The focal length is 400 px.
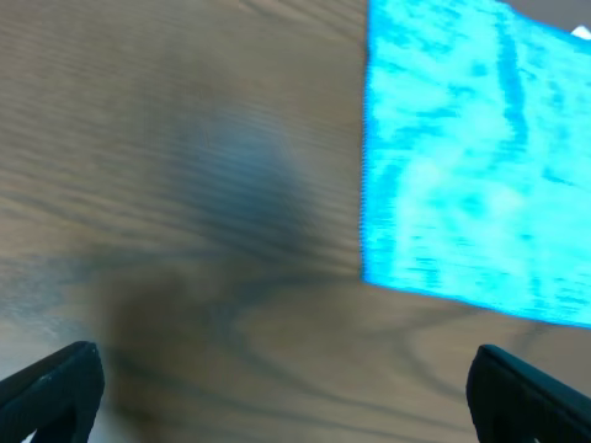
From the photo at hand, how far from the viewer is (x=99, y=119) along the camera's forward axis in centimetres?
22.2

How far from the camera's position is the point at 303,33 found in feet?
0.984

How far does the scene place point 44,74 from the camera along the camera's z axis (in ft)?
0.717

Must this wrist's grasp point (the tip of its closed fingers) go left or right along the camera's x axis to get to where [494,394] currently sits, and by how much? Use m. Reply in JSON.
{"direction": "right", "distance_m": 0.046}

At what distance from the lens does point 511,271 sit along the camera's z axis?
0.300 metres

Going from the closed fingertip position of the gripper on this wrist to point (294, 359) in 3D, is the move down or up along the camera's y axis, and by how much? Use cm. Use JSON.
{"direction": "down", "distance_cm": 4.4}

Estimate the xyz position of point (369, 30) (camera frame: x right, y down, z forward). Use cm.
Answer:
(6.0, -15.6, 32.6)

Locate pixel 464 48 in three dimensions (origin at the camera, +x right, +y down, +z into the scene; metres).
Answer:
(0.153, -0.156, 0.365)

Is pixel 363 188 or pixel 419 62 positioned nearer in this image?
pixel 363 188

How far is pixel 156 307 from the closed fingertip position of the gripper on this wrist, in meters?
0.129

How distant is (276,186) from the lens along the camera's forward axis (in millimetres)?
252

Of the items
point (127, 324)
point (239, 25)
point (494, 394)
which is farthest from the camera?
point (239, 25)

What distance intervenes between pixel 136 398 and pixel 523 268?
279mm

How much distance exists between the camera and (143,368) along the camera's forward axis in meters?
0.194

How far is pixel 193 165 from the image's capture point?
236mm

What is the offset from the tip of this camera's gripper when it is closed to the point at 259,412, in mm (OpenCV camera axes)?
(-15, 67, 113)

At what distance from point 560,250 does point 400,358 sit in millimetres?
181

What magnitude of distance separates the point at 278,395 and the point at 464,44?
1.110 ft

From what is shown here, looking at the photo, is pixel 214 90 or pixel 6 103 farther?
pixel 214 90

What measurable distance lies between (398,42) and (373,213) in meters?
0.160

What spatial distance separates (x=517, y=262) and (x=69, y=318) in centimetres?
30.1

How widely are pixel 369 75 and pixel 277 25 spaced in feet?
0.260

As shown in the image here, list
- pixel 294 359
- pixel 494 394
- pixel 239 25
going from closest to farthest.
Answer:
pixel 494 394
pixel 294 359
pixel 239 25

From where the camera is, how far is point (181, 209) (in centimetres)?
22.5

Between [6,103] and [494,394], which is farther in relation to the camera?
[6,103]

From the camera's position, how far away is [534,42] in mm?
411

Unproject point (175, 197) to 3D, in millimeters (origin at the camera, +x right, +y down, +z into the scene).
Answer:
(-69, -14, 226)
